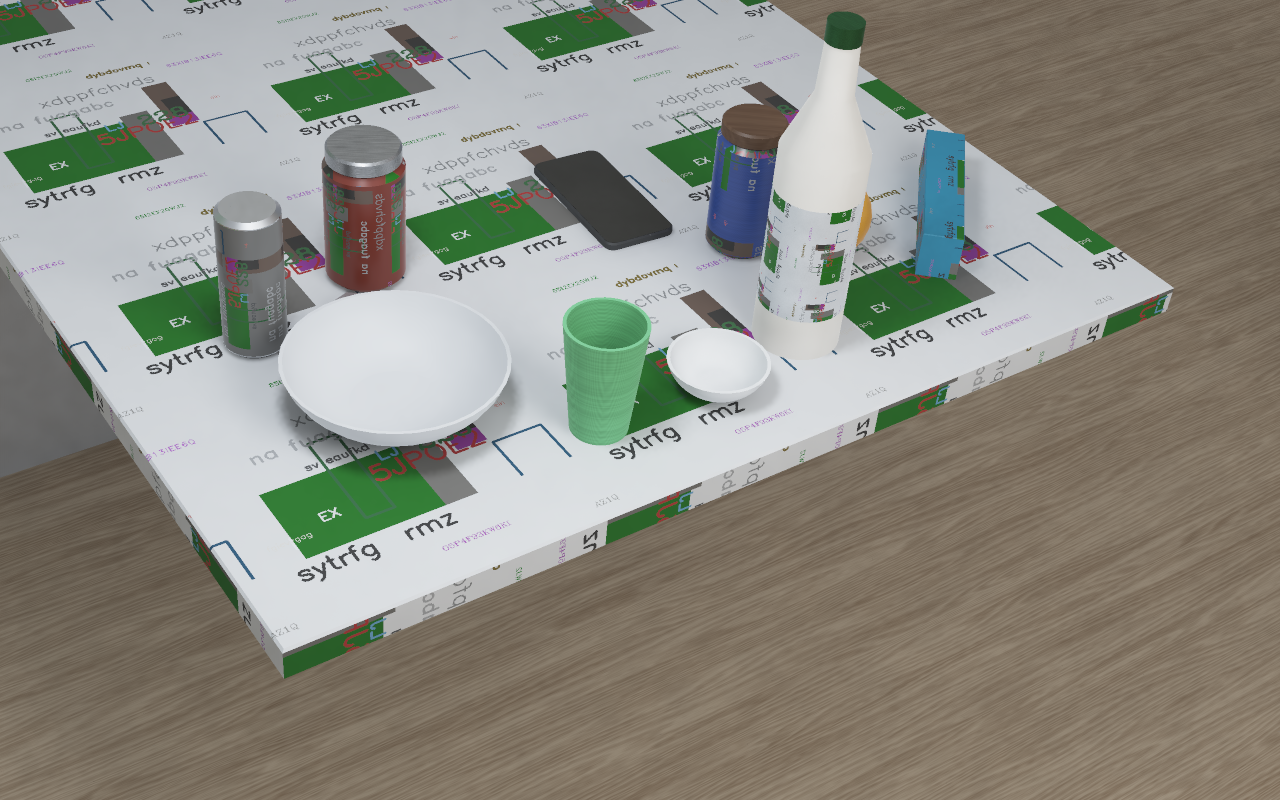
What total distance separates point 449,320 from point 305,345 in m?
0.120

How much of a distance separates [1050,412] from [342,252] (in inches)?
54.16

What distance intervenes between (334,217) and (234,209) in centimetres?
12.3

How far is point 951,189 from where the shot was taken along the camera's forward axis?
1726mm

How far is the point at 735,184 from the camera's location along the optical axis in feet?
5.370

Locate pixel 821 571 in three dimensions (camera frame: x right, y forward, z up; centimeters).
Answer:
(23.1, 237.1, -21.9)

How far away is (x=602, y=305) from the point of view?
145.6 centimetres

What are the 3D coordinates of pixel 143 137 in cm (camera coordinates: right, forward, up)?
(-47.2, 176.9, 25.0)

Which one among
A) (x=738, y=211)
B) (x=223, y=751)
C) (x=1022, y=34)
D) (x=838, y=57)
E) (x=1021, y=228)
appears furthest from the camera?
(x=1022, y=34)

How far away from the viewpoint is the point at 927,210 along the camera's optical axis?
169.5cm

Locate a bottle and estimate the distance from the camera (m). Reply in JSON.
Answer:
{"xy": [815, 207], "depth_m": 1.484}

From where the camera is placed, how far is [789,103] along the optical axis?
191.4 centimetres

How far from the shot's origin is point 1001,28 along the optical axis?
11.672 ft

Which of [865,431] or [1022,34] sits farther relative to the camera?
[1022,34]

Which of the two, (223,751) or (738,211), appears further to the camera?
(223,751)

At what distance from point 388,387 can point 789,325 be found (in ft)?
1.109

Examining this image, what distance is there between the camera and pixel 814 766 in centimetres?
212.4

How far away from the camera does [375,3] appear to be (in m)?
2.009

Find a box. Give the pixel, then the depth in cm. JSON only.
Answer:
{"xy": [941, 205], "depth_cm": 170.3}
